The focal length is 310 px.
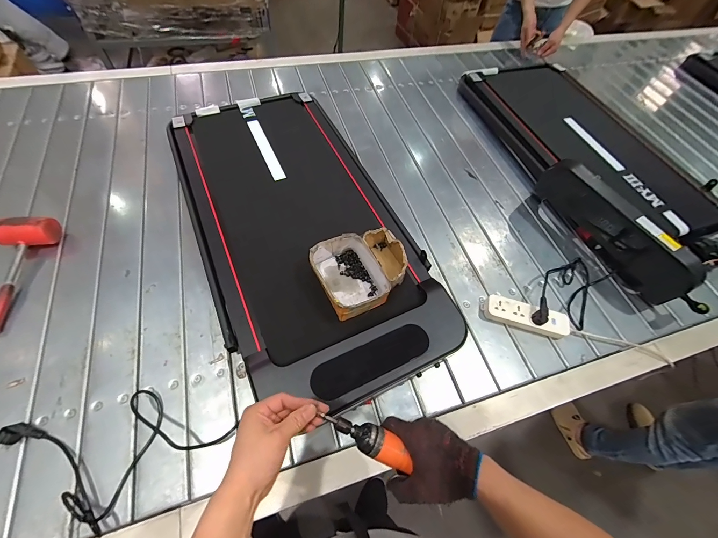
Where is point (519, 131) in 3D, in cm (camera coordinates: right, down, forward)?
(63.4, -54.3, 120.9)

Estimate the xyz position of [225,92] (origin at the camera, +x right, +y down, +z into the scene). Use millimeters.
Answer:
(-599, -797, 1376)

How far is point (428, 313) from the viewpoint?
716 millimetres

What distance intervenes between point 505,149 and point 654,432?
1.155m

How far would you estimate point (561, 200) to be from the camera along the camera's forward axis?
1.029 meters

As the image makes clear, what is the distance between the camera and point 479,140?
4.343ft

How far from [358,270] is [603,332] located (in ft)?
2.410

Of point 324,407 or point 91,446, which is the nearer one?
point 324,407

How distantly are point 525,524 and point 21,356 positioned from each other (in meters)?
1.087

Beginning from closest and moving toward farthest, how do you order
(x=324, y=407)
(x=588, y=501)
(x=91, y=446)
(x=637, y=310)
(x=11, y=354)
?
(x=324, y=407), (x=91, y=446), (x=11, y=354), (x=637, y=310), (x=588, y=501)

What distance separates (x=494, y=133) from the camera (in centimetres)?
131.8

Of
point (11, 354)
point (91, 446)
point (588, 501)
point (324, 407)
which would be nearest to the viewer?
point (324, 407)

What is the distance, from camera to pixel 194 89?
1.355m

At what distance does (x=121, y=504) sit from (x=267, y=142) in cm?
102.3

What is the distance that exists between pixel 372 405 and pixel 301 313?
27.3 centimetres

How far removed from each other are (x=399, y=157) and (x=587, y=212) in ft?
2.181

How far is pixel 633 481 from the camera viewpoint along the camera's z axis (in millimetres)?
1391

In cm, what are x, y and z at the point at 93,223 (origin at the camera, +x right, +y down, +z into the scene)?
(-83.1, -14.2, 95.7)

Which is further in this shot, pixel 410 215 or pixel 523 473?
pixel 523 473

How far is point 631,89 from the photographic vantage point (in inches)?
69.91

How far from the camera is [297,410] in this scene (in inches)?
15.83

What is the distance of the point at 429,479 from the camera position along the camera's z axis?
1.291ft

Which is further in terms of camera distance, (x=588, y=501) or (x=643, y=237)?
(x=588, y=501)
